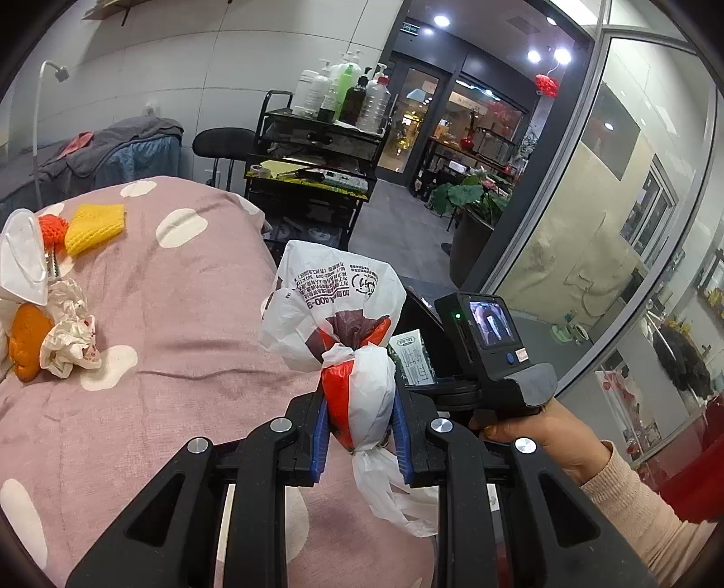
the surface at <359, 234> distance from viewpoint: 8 feet.
the surface at <322, 442> ↔ the surface at <528, 274> distance: 6 feet.
the surface at <528, 274> distance to camera: 5 feet.
real distance the surface at <359, 234> to the surface at <373, 466>: 8 feet.
the surface at <369, 71> to the surface at <598, 312> dist: 8 feet.
